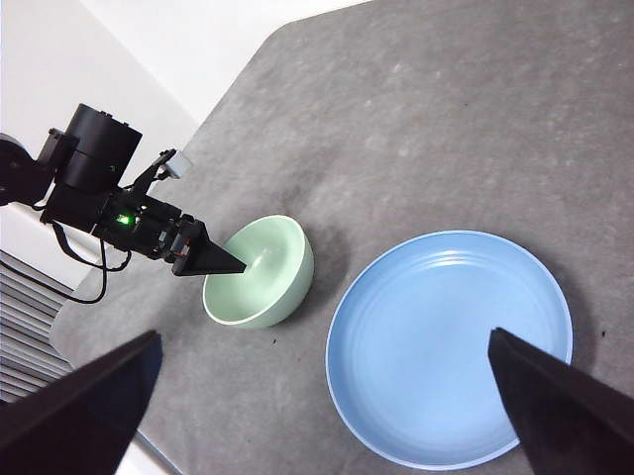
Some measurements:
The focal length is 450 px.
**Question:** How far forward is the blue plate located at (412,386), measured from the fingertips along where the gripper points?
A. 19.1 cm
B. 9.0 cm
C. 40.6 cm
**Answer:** A

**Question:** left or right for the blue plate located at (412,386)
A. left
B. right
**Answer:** B

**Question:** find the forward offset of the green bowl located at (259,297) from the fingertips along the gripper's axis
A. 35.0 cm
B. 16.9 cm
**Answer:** A

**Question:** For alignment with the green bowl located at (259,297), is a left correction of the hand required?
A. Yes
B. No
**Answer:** A

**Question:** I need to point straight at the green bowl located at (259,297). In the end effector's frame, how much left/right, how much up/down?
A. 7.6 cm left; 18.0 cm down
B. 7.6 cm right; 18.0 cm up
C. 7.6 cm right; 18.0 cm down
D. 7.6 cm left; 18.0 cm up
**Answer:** A

